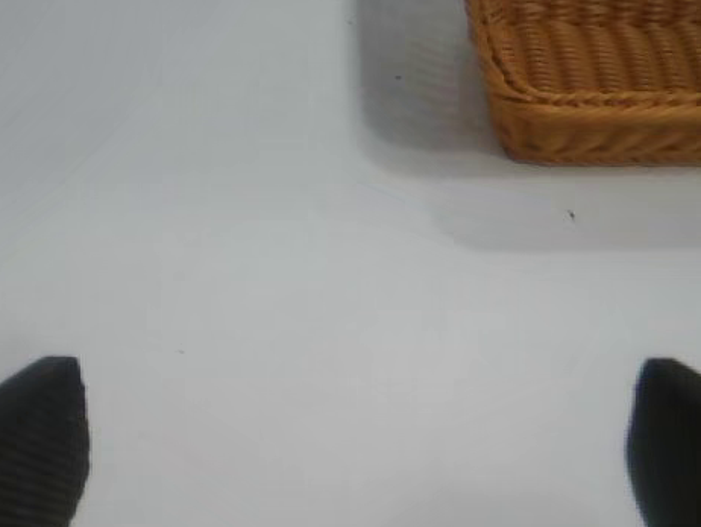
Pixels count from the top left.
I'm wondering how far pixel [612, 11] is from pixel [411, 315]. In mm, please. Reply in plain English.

The actual distance between pixel [411, 315] and pixel [612, 11] is close to 262 millimetres.

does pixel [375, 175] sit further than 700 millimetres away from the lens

no

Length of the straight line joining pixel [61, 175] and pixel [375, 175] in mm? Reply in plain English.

The Euclidean distance from pixel [61, 175] to pixel [375, 175] measures 166 millimetres.

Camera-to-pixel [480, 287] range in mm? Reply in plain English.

The range from the camera to pixel [480, 287] is 390 millimetres.

